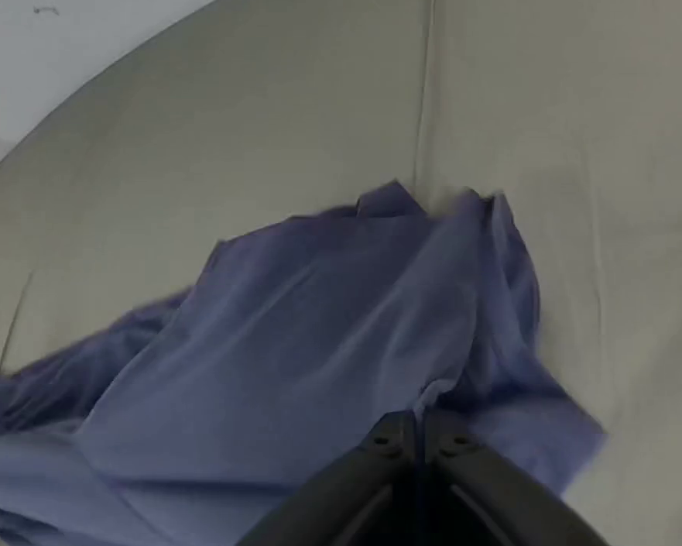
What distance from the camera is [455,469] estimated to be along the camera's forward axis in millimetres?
78

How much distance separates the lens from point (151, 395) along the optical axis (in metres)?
0.269

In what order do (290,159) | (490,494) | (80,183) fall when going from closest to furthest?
(490,494), (290,159), (80,183)

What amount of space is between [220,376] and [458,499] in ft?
0.667

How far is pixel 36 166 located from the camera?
63.3 cm

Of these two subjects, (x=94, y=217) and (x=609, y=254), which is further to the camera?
(x=94, y=217)

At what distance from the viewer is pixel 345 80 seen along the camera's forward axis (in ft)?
1.124

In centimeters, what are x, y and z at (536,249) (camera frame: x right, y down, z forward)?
(10.2, -1.1, 21.5)

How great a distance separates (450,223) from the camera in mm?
235

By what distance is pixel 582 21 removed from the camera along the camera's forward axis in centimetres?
26.3

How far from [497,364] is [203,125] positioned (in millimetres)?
357

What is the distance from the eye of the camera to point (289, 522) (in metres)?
0.066

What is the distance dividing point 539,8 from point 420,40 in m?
0.104

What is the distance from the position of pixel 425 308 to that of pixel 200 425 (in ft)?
0.485

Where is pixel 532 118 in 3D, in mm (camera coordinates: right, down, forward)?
(120, -98, 248)

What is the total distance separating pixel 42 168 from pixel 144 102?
261 mm

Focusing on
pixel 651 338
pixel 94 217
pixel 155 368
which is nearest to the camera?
pixel 651 338

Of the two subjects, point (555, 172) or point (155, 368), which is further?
point (155, 368)

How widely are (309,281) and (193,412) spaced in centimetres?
10.6

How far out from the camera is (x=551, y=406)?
175 millimetres

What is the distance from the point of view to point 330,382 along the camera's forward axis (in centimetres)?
21.8

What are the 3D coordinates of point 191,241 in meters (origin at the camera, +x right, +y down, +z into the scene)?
(-0.119, -0.023, 0.340)

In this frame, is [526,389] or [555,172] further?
[555,172]
